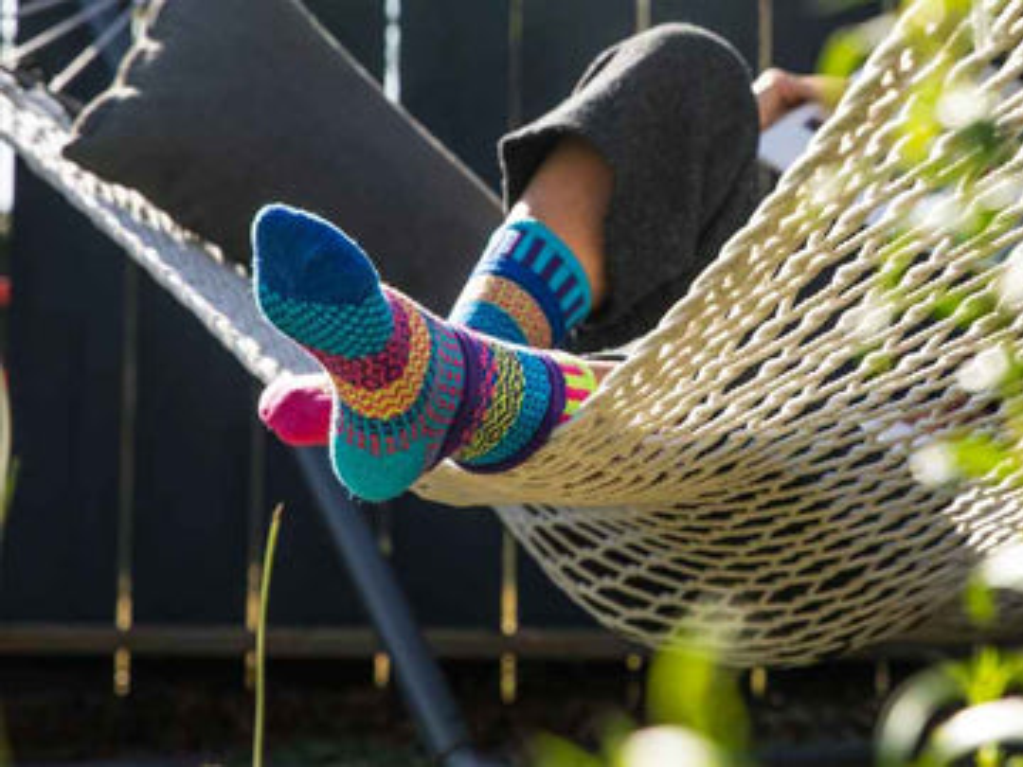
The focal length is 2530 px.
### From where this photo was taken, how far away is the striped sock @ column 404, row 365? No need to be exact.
184 cm.

